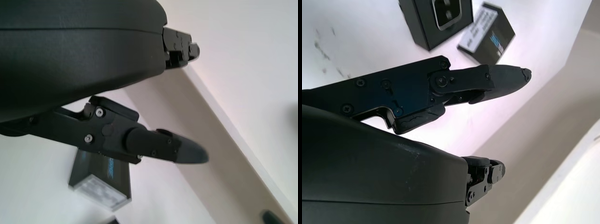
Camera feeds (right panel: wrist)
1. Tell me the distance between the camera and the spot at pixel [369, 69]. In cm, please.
Looks like 25.0 cm.
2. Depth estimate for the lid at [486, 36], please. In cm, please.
Maybe 32.0 cm.
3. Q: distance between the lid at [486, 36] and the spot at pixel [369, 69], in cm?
Just about 19.6 cm.
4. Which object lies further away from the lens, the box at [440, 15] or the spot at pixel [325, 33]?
The box at [440, 15].
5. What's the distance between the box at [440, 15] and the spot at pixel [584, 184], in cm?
roughly 66.5 cm
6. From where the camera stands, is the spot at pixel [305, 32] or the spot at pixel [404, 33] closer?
The nearer one is the spot at pixel [305, 32].
